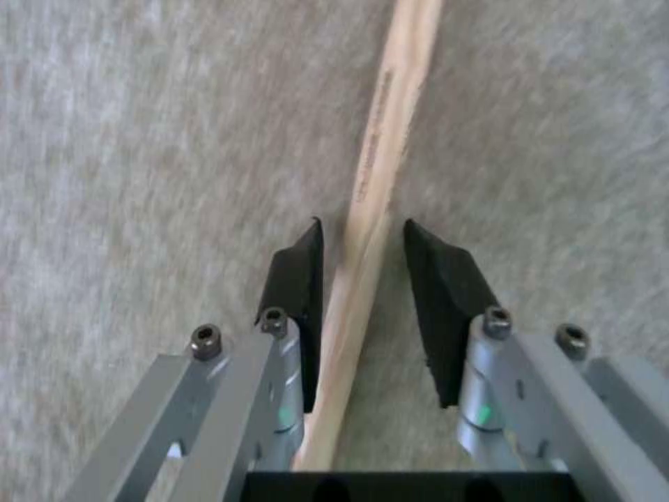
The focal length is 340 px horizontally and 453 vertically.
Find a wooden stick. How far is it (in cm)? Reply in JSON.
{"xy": [376, 175], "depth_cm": 12.4}
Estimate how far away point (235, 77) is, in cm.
13.8
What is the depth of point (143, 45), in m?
0.145
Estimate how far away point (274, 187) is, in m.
0.136
